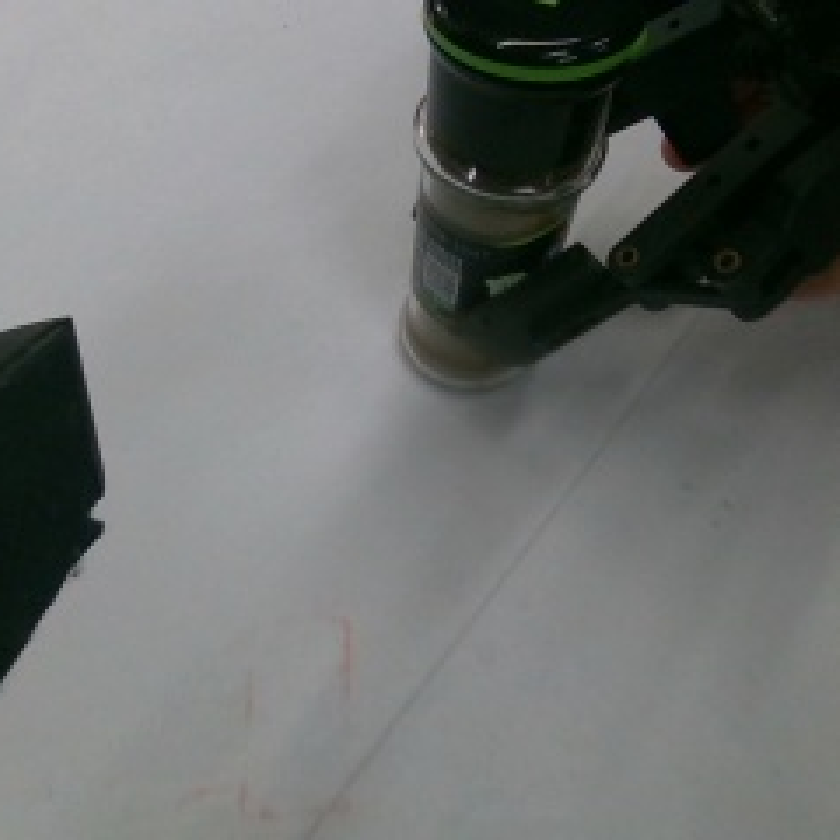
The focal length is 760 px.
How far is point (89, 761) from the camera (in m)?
0.166
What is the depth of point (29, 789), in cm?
16.2
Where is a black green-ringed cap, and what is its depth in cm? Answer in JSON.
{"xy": [537, 43], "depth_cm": 13.1}
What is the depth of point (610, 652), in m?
0.186
